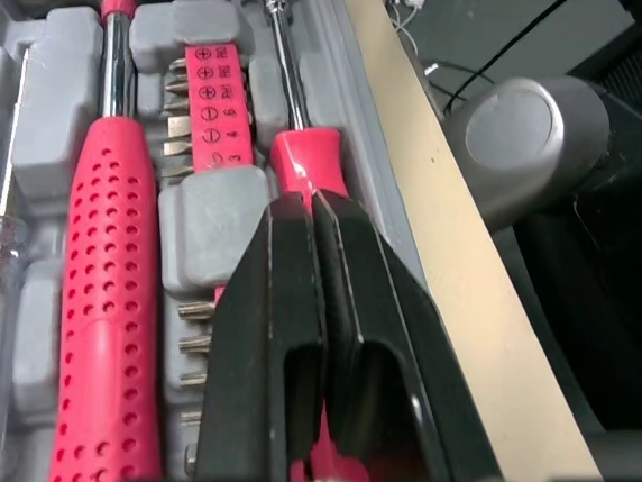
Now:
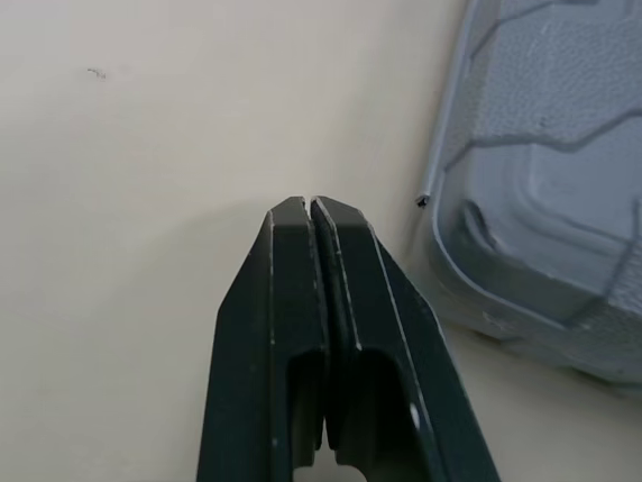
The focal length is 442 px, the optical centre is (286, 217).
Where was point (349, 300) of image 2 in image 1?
on the gripper
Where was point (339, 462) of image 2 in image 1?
on the gripper
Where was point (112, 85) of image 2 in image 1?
out of view
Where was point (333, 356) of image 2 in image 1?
on the gripper
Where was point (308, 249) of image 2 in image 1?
on the gripper
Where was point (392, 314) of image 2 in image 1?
on the gripper
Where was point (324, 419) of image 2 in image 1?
on the gripper
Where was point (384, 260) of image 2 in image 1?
on the gripper
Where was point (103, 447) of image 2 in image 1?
out of view
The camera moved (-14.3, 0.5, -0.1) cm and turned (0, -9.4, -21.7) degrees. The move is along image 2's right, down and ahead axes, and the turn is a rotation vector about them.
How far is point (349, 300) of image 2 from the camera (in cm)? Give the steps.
In image 1: it moves with the camera, so can't triangulate
Estimated depth ≈ 6.2 cm
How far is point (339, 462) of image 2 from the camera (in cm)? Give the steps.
In image 1: it moves with the camera, so can't triangulate
Estimated depth ≈ 6.8 cm
